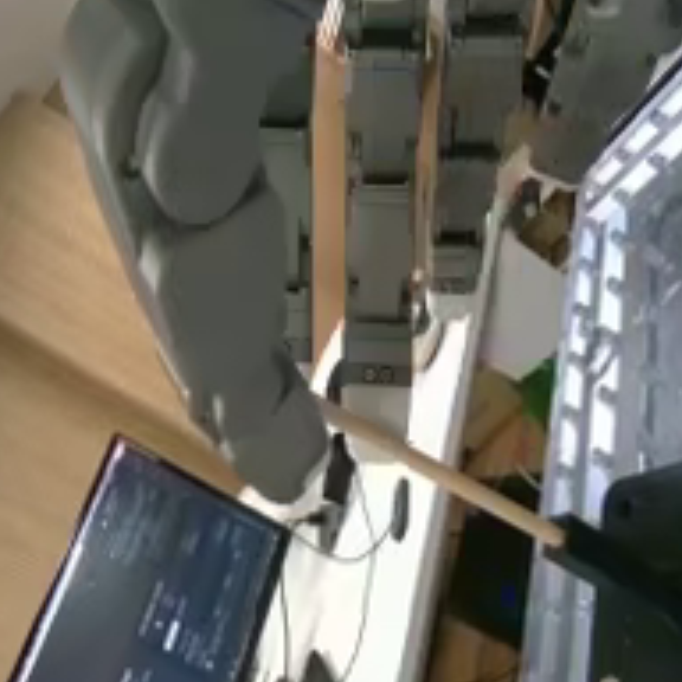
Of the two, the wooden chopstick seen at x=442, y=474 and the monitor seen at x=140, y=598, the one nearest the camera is the wooden chopstick.
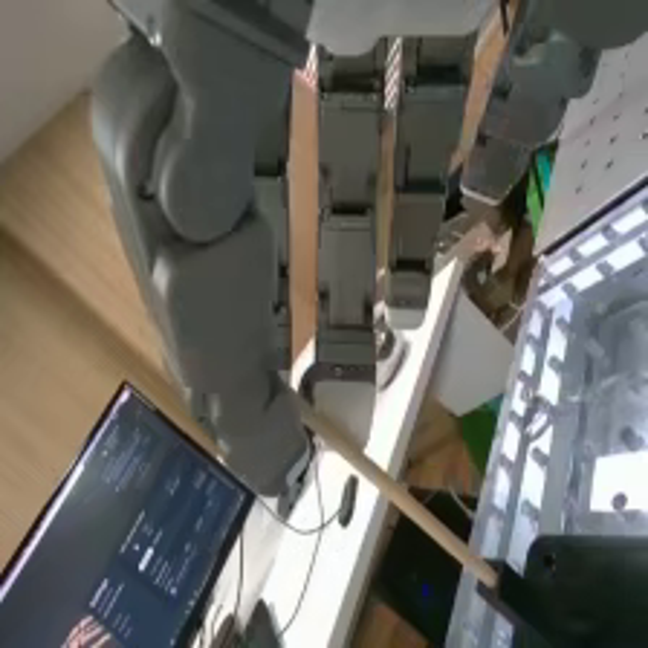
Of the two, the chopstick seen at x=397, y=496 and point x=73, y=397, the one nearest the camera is the chopstick seen at x=397, y=496.
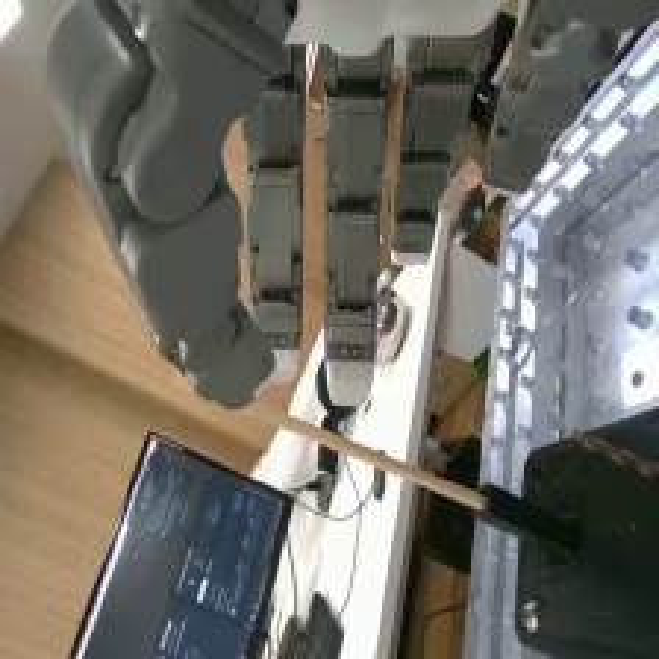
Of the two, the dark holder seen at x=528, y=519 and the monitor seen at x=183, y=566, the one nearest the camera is the dark holder.
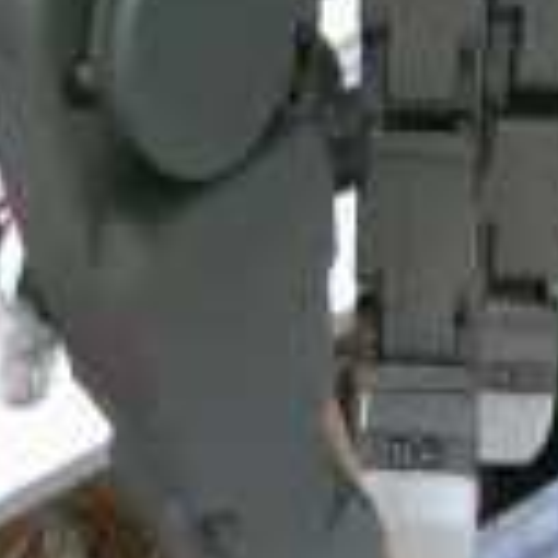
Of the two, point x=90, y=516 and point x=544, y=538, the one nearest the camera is point x=544, y=538.
